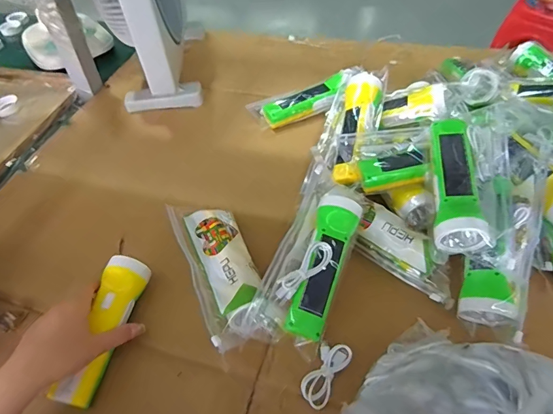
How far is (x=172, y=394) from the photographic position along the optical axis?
1.361ft

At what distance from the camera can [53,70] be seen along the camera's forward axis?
2.904ft

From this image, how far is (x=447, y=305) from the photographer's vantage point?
0.449 meters

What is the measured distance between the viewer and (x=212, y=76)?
0.838 meters

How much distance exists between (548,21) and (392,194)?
141.9 cm

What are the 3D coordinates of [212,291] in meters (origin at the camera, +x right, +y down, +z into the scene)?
(-0.073, 0.098, 0.452)

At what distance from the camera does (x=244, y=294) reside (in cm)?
42.7

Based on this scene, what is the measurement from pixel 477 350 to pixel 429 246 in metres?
0.148

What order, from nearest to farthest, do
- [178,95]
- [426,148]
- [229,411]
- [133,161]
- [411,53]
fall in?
1. [229,411]
2. [426,148]
3. [133,161]
4. [178,95]
5. [411,53]

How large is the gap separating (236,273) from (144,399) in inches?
6.56

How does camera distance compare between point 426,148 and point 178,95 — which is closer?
point 426,148

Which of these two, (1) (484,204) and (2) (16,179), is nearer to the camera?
(1) (484,204)

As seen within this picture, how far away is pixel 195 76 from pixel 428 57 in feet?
1.483

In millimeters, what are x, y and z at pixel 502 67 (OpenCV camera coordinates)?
(409, -250, 766)

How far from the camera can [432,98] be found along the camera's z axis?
1.974 ft

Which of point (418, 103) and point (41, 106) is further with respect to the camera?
point (41, 106)

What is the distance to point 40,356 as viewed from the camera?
36.2 cm

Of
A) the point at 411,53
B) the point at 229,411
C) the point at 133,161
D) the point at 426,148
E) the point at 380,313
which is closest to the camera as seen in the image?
the point at 229,411

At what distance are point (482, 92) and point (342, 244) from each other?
0.387 metres

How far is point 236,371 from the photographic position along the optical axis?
42.6 centimetres

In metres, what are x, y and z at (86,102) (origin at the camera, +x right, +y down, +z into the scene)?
(-0.381, -0.206, 0.812)

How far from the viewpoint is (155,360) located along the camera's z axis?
44.0 centimetres

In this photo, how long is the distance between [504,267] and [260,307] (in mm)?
257
